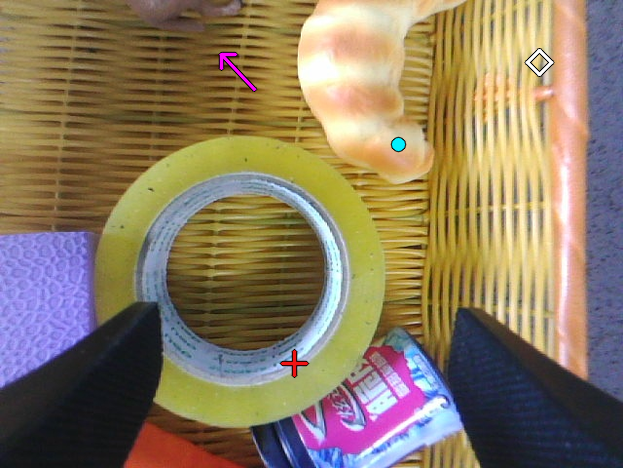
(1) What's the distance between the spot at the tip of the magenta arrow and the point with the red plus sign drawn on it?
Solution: 15.0 cm
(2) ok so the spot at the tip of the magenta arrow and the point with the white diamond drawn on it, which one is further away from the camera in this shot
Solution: The spot at the tip of the magenta arrow
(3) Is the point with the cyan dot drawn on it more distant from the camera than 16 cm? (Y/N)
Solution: Y
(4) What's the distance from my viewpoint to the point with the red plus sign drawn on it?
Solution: 18.8 cm
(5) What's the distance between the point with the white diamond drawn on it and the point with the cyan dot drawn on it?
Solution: 6.6 cm
